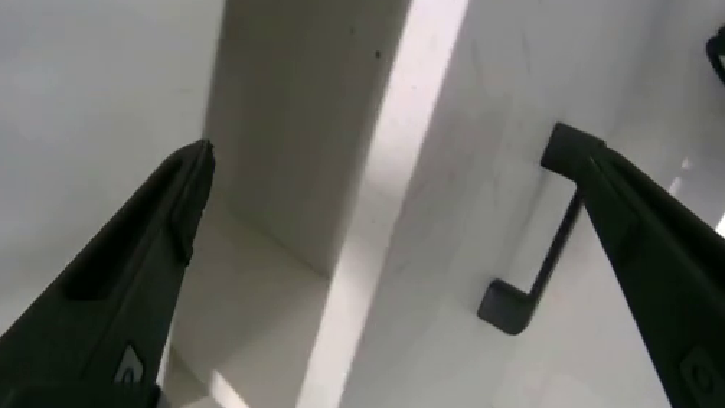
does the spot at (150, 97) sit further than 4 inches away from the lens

yes

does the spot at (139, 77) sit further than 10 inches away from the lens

no

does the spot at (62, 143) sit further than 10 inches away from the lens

no

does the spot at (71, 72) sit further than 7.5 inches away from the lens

no

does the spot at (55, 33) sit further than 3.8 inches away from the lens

yes

